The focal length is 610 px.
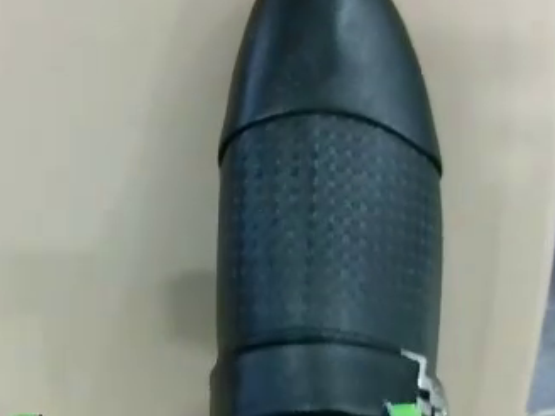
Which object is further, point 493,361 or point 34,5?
point 493,361

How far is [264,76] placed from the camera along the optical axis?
8.25 inches

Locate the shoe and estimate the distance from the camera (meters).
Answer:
[332, 220], 0.193 meters

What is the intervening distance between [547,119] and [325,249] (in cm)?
13.1

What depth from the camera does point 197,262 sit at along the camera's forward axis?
9.95 inches

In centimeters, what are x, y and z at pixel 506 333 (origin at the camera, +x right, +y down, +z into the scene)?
(10.5, 5.5, 26.3)

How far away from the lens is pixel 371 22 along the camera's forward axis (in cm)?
21.3

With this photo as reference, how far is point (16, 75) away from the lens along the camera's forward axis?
0.786ft

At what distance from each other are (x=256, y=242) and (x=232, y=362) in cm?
3.9

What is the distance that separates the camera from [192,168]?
0.813 feet

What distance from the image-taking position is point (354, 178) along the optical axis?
19.9 cm

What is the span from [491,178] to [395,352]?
10.6 cm

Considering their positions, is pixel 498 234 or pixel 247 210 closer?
pixel 247 210

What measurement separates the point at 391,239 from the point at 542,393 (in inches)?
45.57

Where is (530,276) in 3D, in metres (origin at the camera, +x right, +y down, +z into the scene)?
(0.114, 0.029, 0.260)

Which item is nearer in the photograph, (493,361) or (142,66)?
(142,66)

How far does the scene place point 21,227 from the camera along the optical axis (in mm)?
248

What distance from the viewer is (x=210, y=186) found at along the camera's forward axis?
24.9 centimetres
